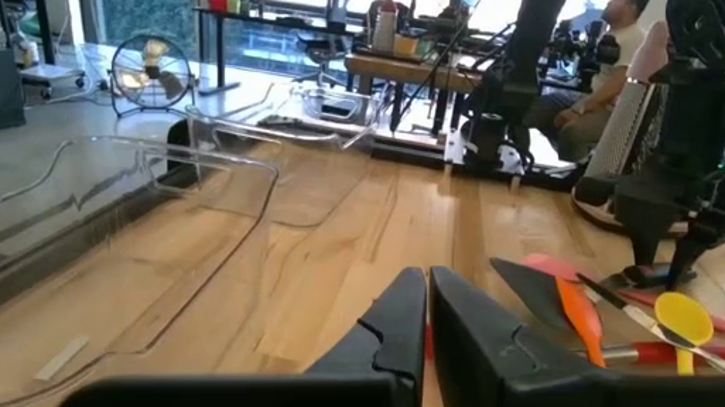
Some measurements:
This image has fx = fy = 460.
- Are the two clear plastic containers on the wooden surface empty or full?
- Mostly empty
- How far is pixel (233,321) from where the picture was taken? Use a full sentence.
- The depth of pixel (233,321) is 1.2 ft.
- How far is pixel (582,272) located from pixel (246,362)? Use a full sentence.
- From pixel (582,272) to pixel (246,362) it is 1.2 ft.
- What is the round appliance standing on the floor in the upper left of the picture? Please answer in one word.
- Fan
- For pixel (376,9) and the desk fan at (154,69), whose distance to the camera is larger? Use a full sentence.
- As for pixel (376,9) and the desk fan at (154,69), the farther away is the desk fan at (154,69).
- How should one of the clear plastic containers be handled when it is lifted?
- Hold it by the rim with both hands
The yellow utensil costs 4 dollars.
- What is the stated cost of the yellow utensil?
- 4 dollars
